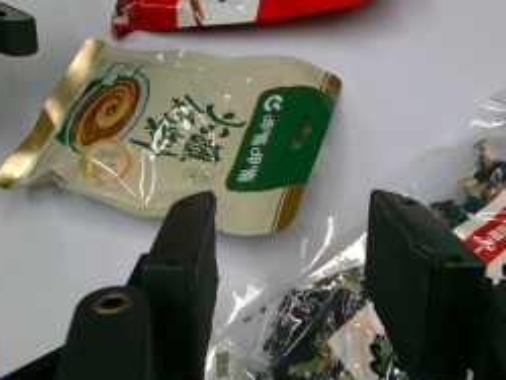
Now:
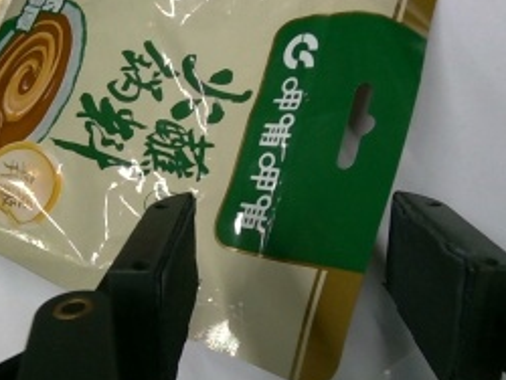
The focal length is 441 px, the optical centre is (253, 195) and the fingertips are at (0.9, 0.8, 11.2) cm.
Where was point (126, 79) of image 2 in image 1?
[174, 112]
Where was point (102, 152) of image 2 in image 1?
[158, 147]
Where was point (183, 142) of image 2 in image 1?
[206, 145]
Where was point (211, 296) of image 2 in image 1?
[225, 212]
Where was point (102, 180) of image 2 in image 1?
[157, 162]
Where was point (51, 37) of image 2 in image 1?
[126, 89]
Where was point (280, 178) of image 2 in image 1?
[263, 157]
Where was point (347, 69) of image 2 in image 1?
[297, 110]
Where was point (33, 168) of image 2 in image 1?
[116, 153]
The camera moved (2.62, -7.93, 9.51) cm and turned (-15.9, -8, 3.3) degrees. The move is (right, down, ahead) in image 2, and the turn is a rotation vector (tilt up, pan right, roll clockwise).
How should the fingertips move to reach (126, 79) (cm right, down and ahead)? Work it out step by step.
Same point in image 1: (174, 112)
Lens distortion: small
Corrected for the turn = (174, 112) rotated by (15.9, 8, -3.3) degrees = (224, -19)
Shift in x = 224 - 126 = 98 px
Pixels from centre = 224 - 253 = -29 px
Depth = (focal length × move right - pixels from centre × move ahead) / shift = (441 × 2.62 - (-29) × 9.51) / 98 = (1155.42 - (-275.79)) / 98 = 1431.21 / 98 = 14.6 cm
Right of the camera = (x - centre x) × depth / focal length = (126 - 253) × 14.6 / 441 = -4.2 cm
Down from the camera = (y - centre y) × depth / focal length = (79 - 195) × 14.6 / 441 = -3.8 cm
Offset = (right, down, depth) - fingertips = (-4.2, -3.8, 14.6) - (0.9, 0.8, 11.2) = (-5.1, -4.6, 3.4) cm
Between the fingers? no
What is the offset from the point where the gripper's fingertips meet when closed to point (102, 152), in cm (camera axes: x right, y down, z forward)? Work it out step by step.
Same point in image 1: (158, 147)
Lens distortion: small
Corrected for the turn = (158, 147) rotated by (15.9, 8, -3.3) degrees = (211, 22)
Shift in y = 22 - 152 = -130 px
Pixels from centre = 22 - 195 = -173 px
Depth = (focal length × move down - pixels from centre × move ahead) / shift = (441 × (-7.93) - (-173) × 9.51) / (-130) = (-3497.13 - (-1645.23)) / (-130) = -1851.9 / (-130) = 14.2 cm
Right of the camera = (x - centre x) × depth / focal length = (102 - 253) × 14.2 / 441 = -4.9 cm
Down from the camera = (y - centre y) × depth / focal length = (152 - 195) × 14.2 / 441 = -1.4 cm
Offset = (right, down, depth) - fingertips = (-4.9, -1.4, 14.2) - (0.9, 0.8, 11.2) = (-5.8, -2.2, 3.0) cm
Between the fingers? no
